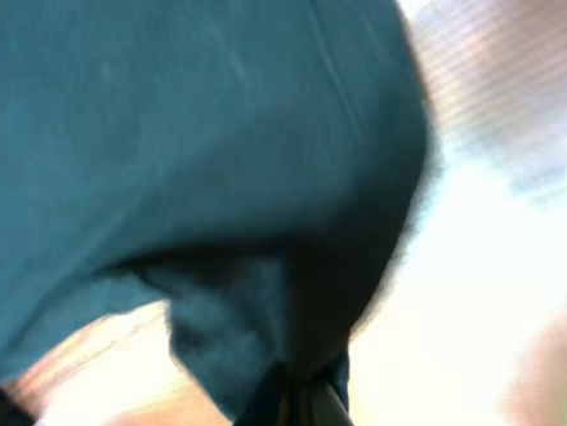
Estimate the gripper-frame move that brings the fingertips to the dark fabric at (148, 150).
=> left 5.9 cm; up 3.0 cm; forward 9.6 cm
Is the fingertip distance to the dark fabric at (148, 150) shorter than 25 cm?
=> yep
